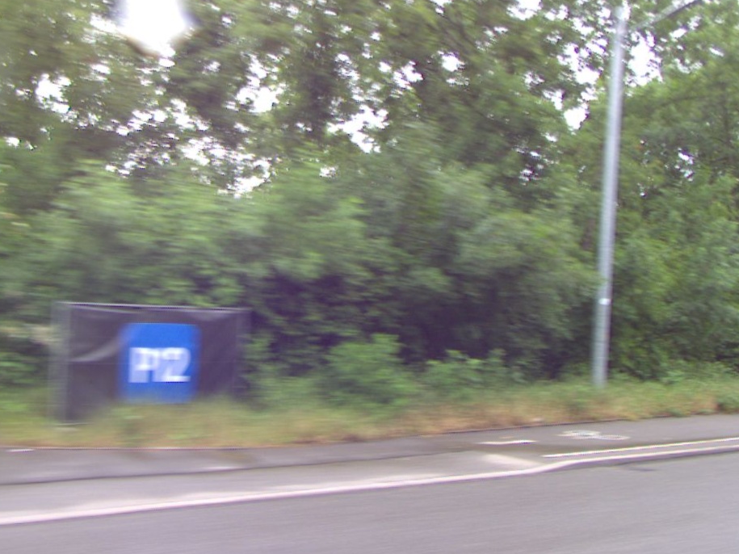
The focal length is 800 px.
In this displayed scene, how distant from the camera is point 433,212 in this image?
17.3 meters

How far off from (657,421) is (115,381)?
1134 cm

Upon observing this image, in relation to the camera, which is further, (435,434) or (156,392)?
(435,434)

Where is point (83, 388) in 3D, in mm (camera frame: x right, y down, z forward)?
(-4354, 1604, 11580)

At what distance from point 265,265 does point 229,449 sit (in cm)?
454

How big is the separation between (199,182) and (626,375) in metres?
13.0

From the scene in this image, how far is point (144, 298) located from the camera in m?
13.4

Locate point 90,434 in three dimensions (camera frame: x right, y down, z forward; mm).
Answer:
(-3942, 2123, 10713)

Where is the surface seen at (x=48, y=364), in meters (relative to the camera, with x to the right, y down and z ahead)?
(-5.21, 1.33, 12.29)

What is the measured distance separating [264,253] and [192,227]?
4.70 ft

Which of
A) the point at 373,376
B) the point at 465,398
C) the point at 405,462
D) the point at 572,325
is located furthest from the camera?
the point at 572,325

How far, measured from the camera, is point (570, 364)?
22289 mm

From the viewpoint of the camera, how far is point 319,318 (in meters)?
15.5

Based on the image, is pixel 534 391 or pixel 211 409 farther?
pixel 534 391

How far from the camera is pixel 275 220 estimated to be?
14294 millimetres

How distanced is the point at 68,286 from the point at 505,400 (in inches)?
345

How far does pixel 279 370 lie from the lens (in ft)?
45.8

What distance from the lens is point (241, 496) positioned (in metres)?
8.07

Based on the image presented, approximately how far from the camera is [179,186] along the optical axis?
46.6 feet

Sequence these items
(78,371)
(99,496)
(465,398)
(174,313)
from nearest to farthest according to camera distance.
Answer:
(99,496) → (78,371) → (174,313) → (465,398)

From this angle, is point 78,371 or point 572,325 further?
point 572,325

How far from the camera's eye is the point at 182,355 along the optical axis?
12789mm

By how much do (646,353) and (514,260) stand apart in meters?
9.36
